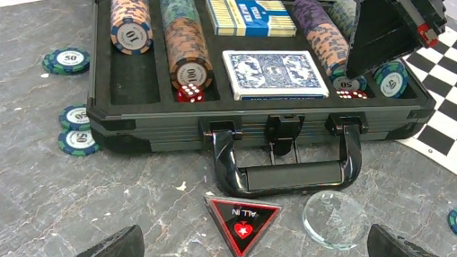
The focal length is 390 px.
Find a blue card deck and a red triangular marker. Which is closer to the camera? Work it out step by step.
Blue card deck: pixel (269, 74), depth ≈ 36.5 cm
Red triangular marker: pixel (242, 217), depth ≈ 32.1 cm
Comparison: 32.1 < 36.5
Answer: red triangular marker
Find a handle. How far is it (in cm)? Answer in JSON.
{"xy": [250, 181], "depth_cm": 32.9}
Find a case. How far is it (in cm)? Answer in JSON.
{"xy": [142, 123], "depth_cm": 31.6}
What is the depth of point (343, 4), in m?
0.47
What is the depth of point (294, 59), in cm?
38.6
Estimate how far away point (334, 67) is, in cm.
38.9
